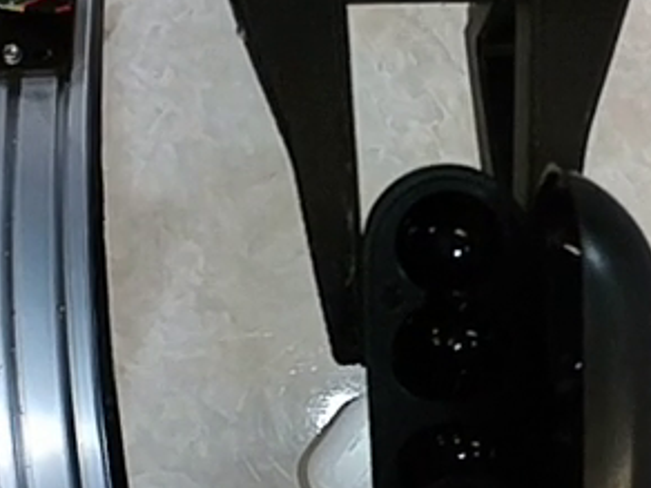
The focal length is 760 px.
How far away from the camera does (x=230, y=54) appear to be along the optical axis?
44.8 centimetres

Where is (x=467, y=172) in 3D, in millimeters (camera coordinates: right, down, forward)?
(19, -10, 100)

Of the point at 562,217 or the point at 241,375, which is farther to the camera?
the point at 241,375

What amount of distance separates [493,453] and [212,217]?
1.103 feet

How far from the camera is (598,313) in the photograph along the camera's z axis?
0.272 ft

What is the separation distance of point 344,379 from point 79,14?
266 mm

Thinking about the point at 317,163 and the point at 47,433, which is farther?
the point at 47,433

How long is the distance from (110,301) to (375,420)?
0.319m

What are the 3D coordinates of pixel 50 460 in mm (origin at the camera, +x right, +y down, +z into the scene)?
(-145, 110, 369)

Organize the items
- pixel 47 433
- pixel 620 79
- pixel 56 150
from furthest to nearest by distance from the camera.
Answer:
pixel 620 79
pixel 56 150
pixel 47 433

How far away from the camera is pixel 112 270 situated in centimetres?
40.2

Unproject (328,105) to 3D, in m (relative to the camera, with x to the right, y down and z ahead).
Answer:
(0.000, -0.019, 0.102)

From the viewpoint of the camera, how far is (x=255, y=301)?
0.414m

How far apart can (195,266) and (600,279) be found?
1.130ft

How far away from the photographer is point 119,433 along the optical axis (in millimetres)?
383

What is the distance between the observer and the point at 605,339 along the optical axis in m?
0.082

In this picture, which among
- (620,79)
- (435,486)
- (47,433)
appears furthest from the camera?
(620,79)

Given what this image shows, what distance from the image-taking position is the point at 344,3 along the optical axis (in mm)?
100

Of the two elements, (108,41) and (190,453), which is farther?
(108,41)

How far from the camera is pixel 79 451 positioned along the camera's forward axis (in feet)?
1.227

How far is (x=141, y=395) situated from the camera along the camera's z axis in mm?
388

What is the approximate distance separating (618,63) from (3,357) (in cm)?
44.7

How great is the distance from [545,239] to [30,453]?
0.345 metres
